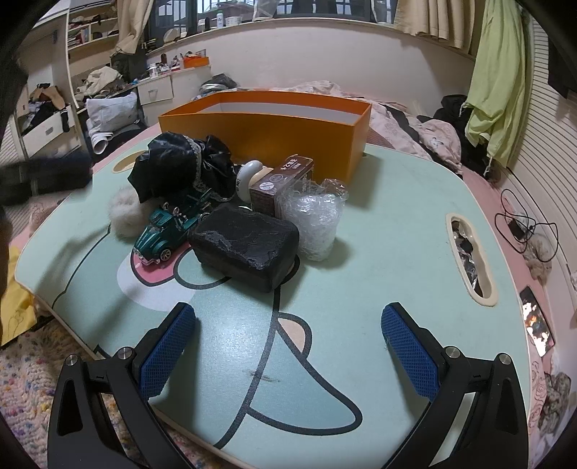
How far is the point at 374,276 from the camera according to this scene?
13.1 cm

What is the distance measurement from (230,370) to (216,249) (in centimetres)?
6.2

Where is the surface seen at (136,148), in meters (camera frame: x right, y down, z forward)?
(-0.280, -0.174, 0.317)

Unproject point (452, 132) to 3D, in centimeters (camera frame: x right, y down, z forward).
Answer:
(68.5, -45.4, 64.6)

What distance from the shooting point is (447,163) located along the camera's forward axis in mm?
564

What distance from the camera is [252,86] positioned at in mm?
1258

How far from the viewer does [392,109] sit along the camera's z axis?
649 millimetres

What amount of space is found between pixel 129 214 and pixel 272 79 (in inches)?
58.67

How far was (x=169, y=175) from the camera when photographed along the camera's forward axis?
0.434ft

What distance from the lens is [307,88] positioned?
0.942 metres

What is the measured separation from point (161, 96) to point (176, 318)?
159.7 cm

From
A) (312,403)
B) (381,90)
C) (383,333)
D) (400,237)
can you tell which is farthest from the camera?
(381,90)

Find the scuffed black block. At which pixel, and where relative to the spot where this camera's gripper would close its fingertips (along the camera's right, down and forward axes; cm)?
[246, 245], offset (-2.2, -3.5, -1.8)

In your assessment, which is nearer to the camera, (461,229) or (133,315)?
(133,315)

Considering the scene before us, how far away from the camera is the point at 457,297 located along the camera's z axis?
11.5 centimetres

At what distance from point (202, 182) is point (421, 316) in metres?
0.174

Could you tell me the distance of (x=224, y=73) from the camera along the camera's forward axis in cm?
121.2

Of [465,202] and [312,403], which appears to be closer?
[312,403]
